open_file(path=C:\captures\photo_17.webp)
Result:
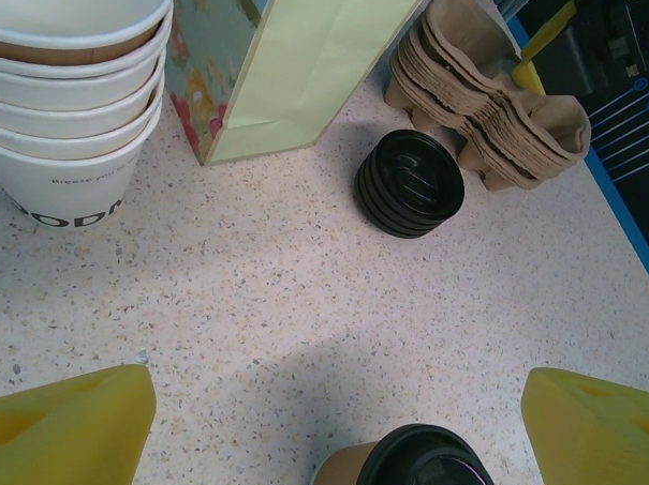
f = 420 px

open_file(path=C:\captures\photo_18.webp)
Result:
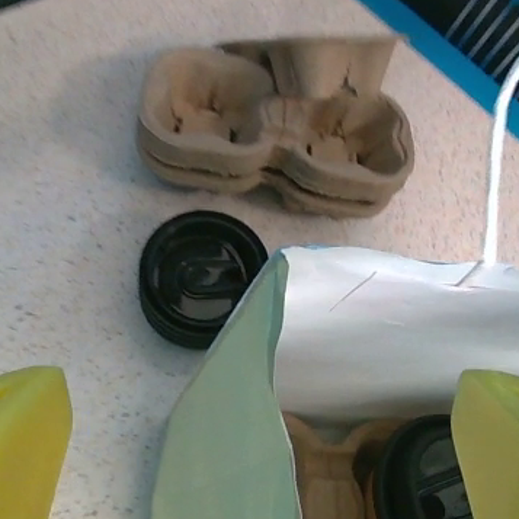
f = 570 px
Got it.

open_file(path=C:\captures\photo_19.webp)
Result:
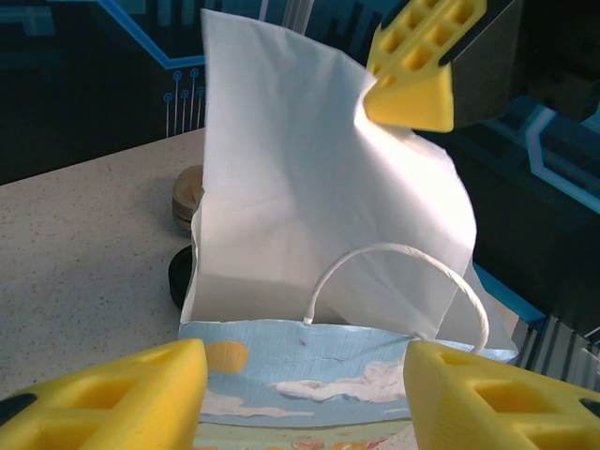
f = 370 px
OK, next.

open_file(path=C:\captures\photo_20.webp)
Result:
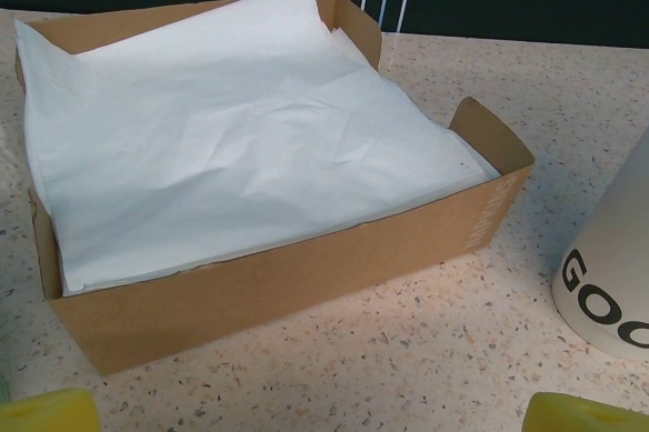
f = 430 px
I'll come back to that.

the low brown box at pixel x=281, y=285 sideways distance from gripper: Left: 0.012 metres
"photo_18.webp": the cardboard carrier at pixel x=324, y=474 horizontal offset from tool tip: Right: 0.040 metres
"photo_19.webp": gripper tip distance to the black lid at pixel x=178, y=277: 0.393 metres
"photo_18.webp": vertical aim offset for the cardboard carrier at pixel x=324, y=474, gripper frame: Down: 0.242 metres
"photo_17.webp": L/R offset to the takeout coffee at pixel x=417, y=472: Right: 0.039 metres
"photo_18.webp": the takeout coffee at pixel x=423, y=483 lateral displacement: Right: 0.085 metres
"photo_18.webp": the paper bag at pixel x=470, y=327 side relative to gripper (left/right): Right
